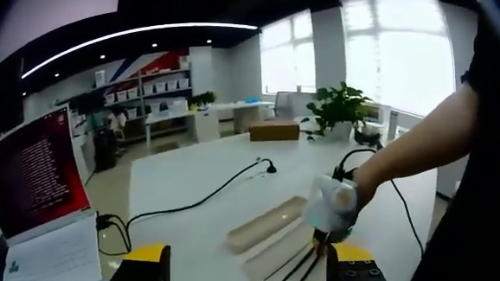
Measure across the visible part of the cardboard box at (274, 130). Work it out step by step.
True size ≈ 29.6 cm
Edge pixels: (249, 130), (298, 130)
Size in pixels = 298 - 249 = 49 px
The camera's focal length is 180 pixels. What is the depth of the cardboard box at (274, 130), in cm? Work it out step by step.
Depth = focal length * true size / size in pixels = 180 * 29.6 / 49 = 108.7 cm
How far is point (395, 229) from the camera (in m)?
0.352
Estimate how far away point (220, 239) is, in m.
0.396
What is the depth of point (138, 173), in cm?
74.5
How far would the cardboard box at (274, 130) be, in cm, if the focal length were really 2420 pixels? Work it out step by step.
Depth = focal length * true size / size in pixels = 2420 * 29.6 / 49 = 1461.9 cm
